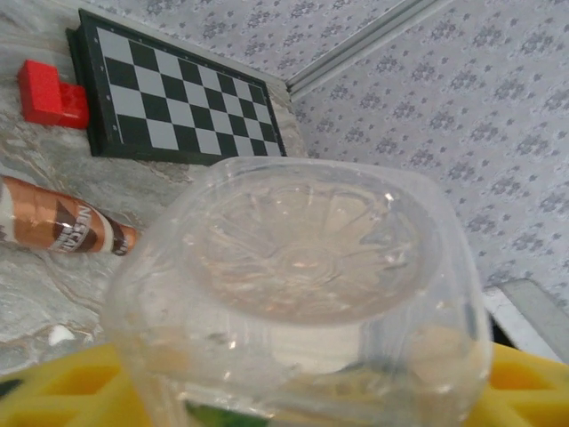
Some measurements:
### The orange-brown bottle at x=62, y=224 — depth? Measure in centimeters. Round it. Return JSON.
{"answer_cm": 31}

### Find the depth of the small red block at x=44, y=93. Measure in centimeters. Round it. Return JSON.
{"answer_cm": 37}

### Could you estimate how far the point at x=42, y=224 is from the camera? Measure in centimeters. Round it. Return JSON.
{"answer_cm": 30}

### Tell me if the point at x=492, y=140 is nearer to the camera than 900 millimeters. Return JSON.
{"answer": true}

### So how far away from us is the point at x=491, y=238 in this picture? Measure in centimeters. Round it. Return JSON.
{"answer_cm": 70}

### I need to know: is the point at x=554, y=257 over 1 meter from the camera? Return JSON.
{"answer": false}

